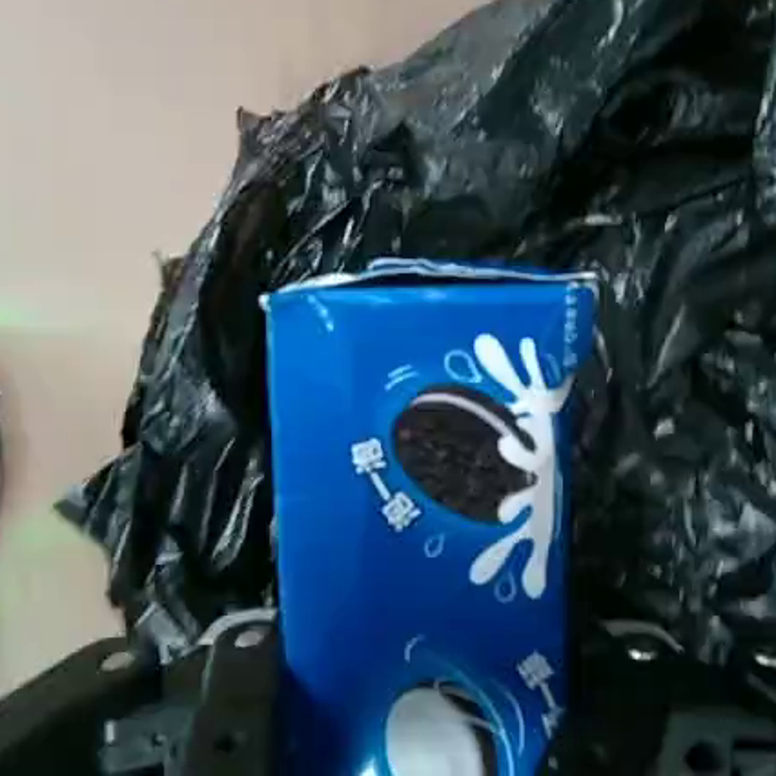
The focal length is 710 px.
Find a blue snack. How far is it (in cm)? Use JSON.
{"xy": [428, 487], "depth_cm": 9.1}
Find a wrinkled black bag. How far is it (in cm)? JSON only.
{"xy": [767, 268], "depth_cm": 18.8}
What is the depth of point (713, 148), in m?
0.189
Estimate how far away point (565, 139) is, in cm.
17.9
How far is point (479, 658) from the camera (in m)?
0.094
